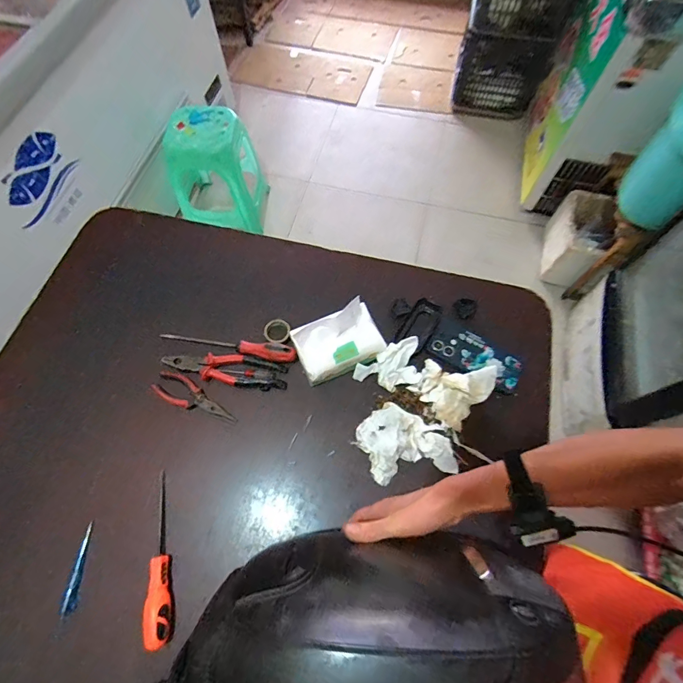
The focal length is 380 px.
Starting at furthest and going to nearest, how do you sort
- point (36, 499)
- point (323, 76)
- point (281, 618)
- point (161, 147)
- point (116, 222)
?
point (323, 76), point (161, 147), point (116, 222), point (36, 499), point (281, 618)

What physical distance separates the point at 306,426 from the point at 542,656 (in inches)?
16.16

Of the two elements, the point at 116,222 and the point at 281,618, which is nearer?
the point at 281,618

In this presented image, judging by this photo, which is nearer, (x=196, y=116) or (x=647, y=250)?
(x=647, y=250)

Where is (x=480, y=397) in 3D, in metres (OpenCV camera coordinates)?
(0.233, 0.094, 0.632)

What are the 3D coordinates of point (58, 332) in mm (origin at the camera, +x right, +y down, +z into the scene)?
(-533, -16, 706)

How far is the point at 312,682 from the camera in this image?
0.277 m

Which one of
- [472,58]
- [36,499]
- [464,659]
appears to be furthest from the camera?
[472,58]

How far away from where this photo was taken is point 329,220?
1.894 metres

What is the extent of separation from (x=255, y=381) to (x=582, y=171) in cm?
164.2

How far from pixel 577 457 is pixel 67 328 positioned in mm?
845

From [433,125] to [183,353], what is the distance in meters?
1.977

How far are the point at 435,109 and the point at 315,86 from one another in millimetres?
681

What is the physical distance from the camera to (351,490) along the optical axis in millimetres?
588

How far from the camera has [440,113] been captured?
2.036 m

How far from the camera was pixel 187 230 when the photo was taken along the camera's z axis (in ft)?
2.601

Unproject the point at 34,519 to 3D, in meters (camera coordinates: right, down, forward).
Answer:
(-0.470, 0.273, 0.572)

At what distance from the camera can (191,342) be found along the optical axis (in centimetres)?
67.1

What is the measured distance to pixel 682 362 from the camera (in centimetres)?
114.6

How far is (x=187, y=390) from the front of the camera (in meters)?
0.637

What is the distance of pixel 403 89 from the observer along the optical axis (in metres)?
2.081

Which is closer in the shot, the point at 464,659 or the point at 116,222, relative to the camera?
the point at 464,659

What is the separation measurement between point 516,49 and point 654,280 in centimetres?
140.1
